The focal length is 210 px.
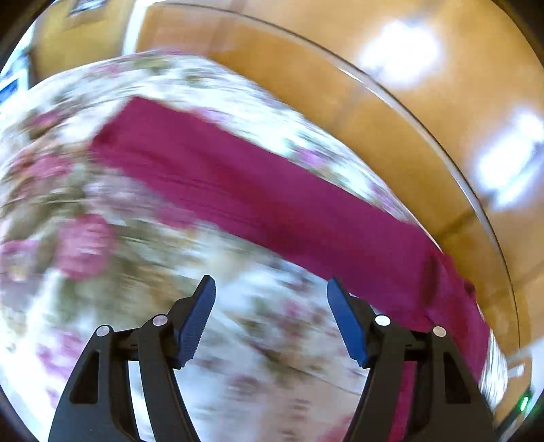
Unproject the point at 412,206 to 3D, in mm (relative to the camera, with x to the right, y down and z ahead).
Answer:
(336, -50, 418)

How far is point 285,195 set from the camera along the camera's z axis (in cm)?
20.9

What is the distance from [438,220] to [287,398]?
1.661 ft

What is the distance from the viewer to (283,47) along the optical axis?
0.338 metres

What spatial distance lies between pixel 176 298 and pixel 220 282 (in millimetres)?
34

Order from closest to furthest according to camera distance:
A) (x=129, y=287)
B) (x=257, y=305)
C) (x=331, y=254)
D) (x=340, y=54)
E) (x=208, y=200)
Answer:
(x=129, y=287), (x=257, y=305), (x=208, y=200), (x=331, y=254), (x=340, y=54)

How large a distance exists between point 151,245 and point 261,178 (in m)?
0.123

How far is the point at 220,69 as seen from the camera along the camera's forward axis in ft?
1.096

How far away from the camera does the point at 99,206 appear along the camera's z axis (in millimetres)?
127

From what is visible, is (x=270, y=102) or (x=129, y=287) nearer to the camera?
(x=129, y=287)

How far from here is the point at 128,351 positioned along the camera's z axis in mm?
57

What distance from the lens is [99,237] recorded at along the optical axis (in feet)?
0.381

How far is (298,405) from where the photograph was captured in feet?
0.371

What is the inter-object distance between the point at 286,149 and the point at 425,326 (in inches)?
11.98

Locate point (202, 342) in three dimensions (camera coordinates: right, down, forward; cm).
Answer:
(-4.4, 7.4, 11.4)

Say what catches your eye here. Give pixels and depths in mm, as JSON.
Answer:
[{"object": "bed cover", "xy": [102, 238], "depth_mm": 117}, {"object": "cloth", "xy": [258, 197], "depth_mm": 196}]

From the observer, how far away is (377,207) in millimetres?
288

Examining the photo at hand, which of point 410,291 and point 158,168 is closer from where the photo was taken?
point 158,168
